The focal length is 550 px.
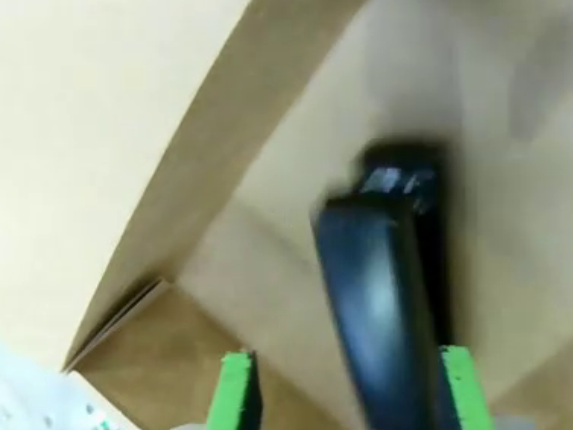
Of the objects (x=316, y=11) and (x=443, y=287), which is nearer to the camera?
(x=316, y=11)

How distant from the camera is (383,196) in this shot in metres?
0.187

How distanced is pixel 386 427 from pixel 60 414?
32.6 centimetres

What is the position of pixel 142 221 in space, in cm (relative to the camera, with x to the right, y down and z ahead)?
(-4.7, 0.2, 17.6)

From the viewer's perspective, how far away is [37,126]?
164 millimetres

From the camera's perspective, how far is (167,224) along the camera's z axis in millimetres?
201

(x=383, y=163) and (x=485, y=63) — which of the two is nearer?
(x=485, y=63)

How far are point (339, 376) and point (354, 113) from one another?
128 mm

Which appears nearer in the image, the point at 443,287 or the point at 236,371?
the point at 236,371

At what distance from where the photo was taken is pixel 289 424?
9.99 inches

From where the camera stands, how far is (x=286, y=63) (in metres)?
0.180

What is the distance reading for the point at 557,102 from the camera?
0.594ft

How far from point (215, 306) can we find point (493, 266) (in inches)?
5.39

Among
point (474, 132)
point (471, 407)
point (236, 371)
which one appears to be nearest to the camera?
point (471, 407)

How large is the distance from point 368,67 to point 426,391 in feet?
0.401

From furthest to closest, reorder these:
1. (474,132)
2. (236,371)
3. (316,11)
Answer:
1. (474,132)
2. (316,11)
3. (236,371)

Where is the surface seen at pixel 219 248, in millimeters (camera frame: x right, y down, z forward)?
(-32, 16, 261)

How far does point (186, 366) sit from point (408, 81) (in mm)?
157

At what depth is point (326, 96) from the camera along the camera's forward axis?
21.4cm

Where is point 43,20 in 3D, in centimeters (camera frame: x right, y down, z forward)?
(-7.3, -5.9, 14.9)

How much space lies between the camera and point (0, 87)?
164 mm

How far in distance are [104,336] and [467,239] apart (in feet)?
0.513

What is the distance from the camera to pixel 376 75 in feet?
0.667
